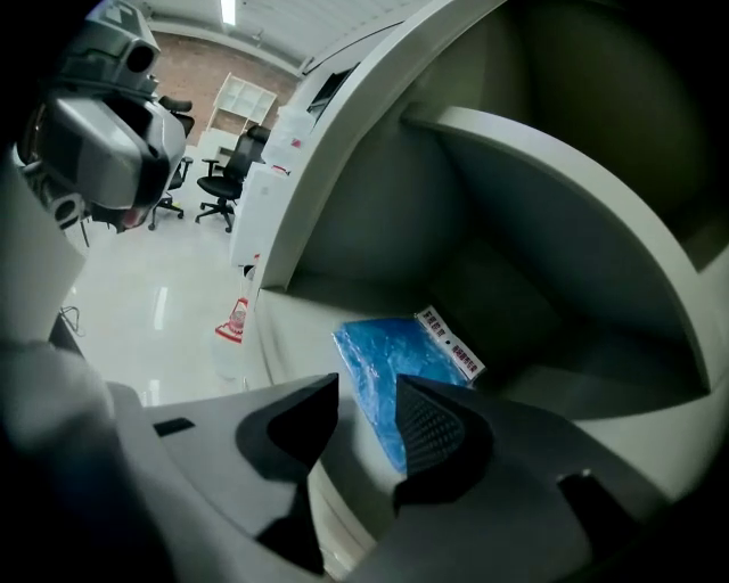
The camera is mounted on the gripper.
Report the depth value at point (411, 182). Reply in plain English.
Point (411, 182) has a depth from the camera of 17.5 centimetres.
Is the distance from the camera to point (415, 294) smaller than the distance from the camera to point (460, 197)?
No
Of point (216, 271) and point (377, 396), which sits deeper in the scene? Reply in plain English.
Of point (216, 271) and point (377, 396), the one with the larger depth is point (216, 271).
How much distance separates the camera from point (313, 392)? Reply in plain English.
Point (313, 392) lies at roughly 6.7 centimetres from the camera.
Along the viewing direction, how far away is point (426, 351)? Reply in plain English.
The range from the camera to point (426, 351) is 21.0 centimetres.
